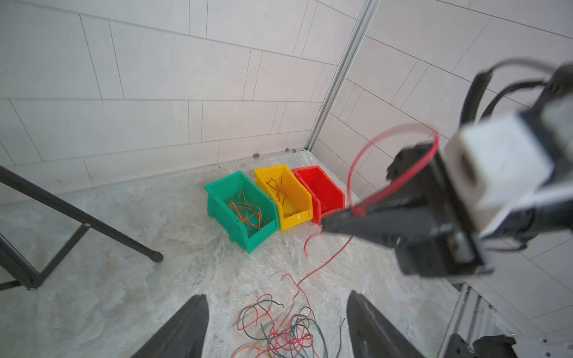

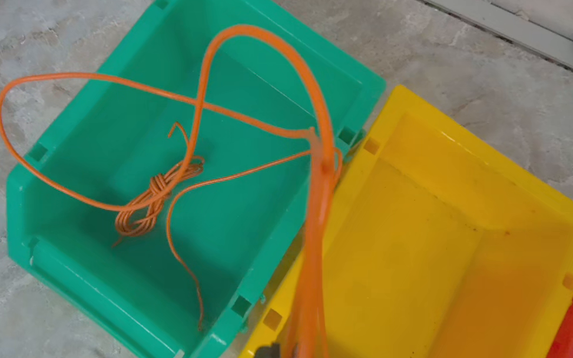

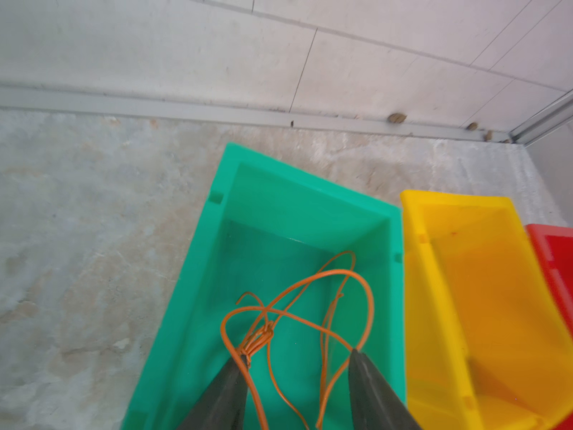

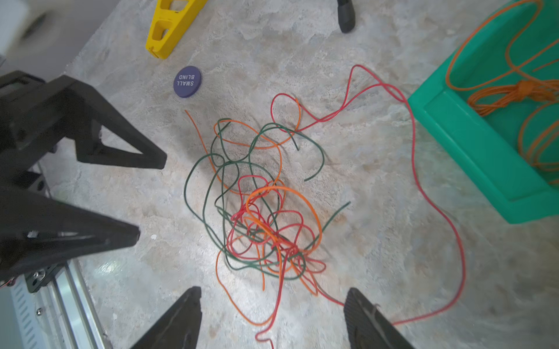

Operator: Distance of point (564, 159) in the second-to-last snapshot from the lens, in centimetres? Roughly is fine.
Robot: Approx. 38cm
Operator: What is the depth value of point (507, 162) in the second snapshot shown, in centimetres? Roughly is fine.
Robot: Approx. 21cm
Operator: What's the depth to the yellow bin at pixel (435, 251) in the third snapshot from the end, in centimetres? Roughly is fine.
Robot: Approx. 27cm
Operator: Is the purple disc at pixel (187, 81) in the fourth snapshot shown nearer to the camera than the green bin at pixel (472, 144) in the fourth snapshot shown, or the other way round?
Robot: The green bin
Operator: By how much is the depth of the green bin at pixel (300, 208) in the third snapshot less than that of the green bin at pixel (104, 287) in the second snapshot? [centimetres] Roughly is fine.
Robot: 4cm
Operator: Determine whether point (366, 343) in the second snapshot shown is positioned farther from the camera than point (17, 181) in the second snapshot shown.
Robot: Yes
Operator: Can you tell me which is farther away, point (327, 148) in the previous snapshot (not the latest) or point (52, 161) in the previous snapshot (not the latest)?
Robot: Point (327, 148) in the previous snapshot (not the latest)
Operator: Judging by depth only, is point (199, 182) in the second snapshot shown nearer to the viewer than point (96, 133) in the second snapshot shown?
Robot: No
